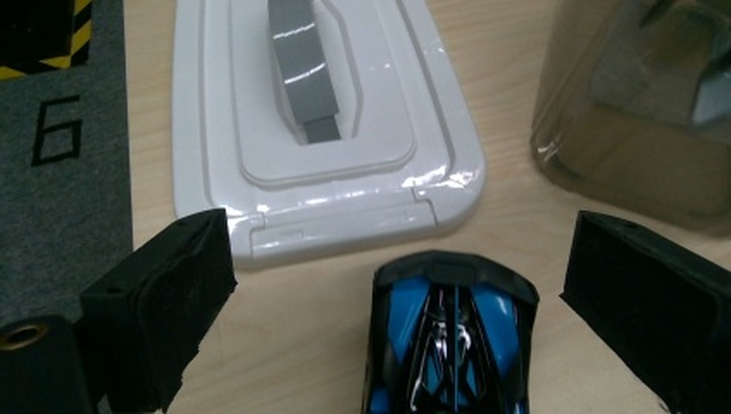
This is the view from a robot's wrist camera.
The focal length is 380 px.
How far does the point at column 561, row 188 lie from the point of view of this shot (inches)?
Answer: 8 inches
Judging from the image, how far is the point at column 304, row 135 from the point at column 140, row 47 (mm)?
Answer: 141 millimetres
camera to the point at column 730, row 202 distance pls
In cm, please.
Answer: 19 centimetres
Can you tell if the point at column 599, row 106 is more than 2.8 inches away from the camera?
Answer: yes
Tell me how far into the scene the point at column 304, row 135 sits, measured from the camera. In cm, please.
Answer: 21 centimetres
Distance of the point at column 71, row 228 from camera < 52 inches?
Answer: yes
